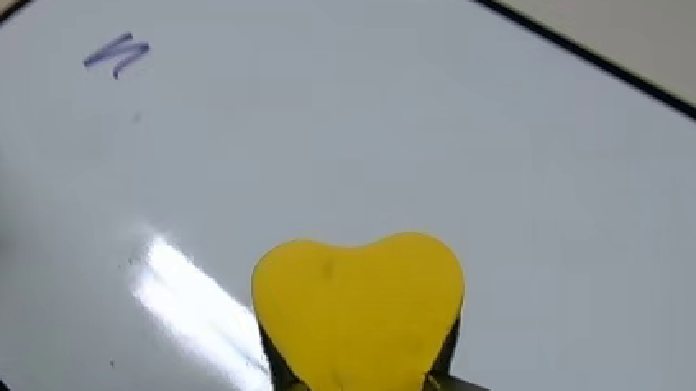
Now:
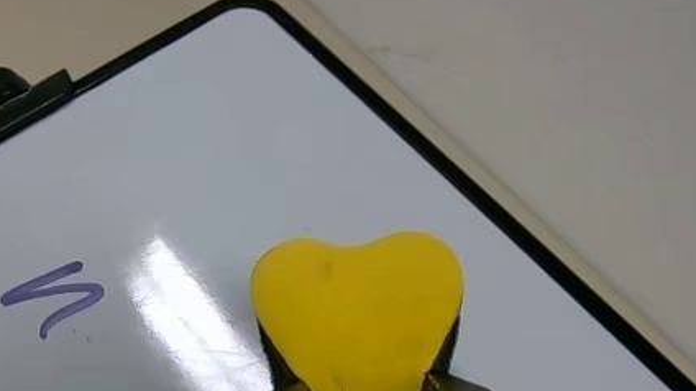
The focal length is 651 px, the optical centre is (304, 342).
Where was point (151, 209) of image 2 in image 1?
out of view
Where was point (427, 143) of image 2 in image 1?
out of view
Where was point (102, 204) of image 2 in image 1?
out of view
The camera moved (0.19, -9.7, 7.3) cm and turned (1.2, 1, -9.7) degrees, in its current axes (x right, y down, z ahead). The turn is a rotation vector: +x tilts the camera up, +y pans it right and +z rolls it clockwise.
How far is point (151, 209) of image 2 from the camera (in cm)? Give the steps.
Same point in image 1: out of view, so can't triangulate
Depth by eye ≈ 16.2 cm
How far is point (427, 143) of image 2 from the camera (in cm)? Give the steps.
Same point in image 1: out of view, so can't triangulate
Depth by eye ≈ 16.8 cm
